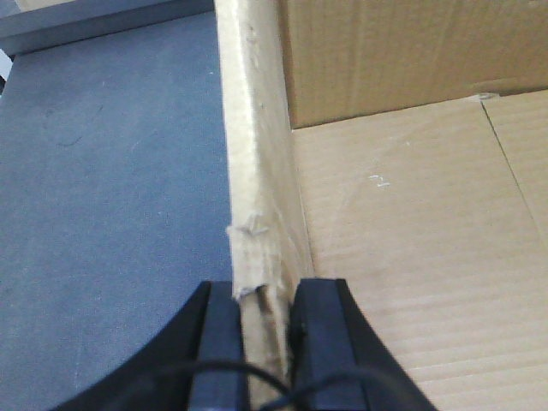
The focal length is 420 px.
1. Looking at this photo, what's the depth of pixel 328,235? A rough figure will do. Reply in plain English.
The depth is 12 in.
2. Which sits further from the lens, pixel 80,157 or pixel 348,34? Reply in plain English.
Pixel 80,157, by depth.
3. Say the depth of pixel 500,287. A rough figure will do. Reply in plain English.
About 11 in.
4. Between pixel 412,290 and pixel 234,369, which is further from where the shot was taken? Reply in plain English.
Looks like pixel 412,290.
5. Please report the distance between the lens and pixel 318,26. A rough figure will do. Reply in plain English.
Looks like 10 in.
6. Judging from the image, how far is pixel 500,287 from pixel 412,290? A rough figure will do. Reply in plain English.
~2 in
7. Measure the straight-line distance from pixel 80,157 to pixel 234,369. A rough figure will do. Reply in plain English.
It comes to 25 in.
